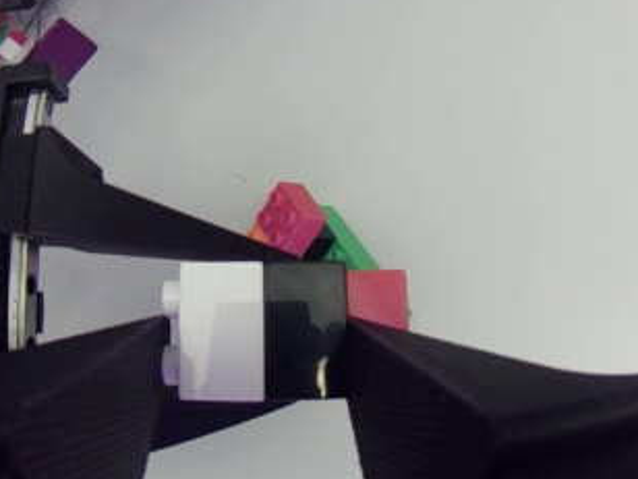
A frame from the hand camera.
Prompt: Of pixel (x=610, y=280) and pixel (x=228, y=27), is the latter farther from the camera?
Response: Yep

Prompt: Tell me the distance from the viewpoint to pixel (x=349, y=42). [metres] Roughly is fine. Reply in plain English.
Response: The depth at pixel (x=349, y=42) is 0.40 m.

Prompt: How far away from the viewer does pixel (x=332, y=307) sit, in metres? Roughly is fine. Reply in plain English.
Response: The camera sees pixel (x=332, y=307) at a depth of 0.14 m.

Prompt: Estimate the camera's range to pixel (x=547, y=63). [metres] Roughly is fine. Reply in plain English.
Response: Measured from the camera, pixel (x=547, y=63) is 0.31 m away.

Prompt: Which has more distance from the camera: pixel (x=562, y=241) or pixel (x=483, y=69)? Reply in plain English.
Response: Comparing how far pixel (x=483, y=69) and pixel (x=562, y=241) are from the camera, the farther is pixel (x=483, y=69).

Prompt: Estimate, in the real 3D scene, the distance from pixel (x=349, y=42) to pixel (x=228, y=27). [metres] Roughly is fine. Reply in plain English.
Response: Pixel (x=349, y=42) and pixel (x=228, y=27) sit about 0.16 m from each other.

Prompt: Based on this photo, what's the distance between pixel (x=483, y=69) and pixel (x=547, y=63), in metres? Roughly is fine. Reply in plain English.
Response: Measured in 3D, the distance from pixel (x=483, y=69) to pixel (x=547, y=63) is 0.05 m.

